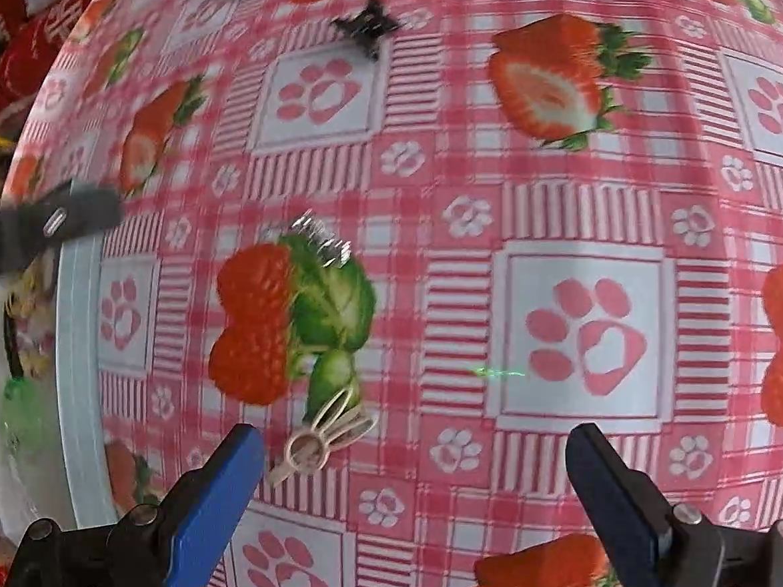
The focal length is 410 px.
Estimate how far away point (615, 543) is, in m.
0.075
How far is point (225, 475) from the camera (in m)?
0.086
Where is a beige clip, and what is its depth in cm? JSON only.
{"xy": [336, 424], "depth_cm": 16.7}
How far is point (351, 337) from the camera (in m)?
0.171
